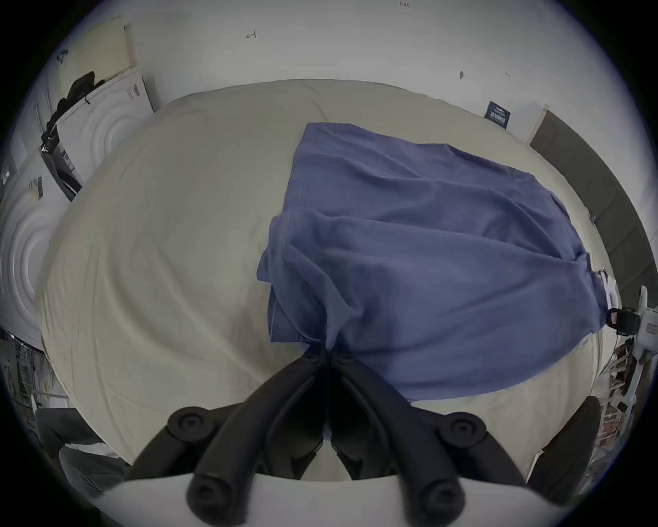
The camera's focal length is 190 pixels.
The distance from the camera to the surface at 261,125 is 26 centimeters.
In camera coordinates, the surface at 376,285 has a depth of 13 centimeters.
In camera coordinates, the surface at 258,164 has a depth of 20 centimeters.
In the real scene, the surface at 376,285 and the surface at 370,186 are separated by 11 centimeters, point to point.
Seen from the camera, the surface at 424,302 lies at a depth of 13 centimeters.
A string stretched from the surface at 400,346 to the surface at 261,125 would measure 36 centimeters.
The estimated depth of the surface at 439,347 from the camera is 13 centimeters.
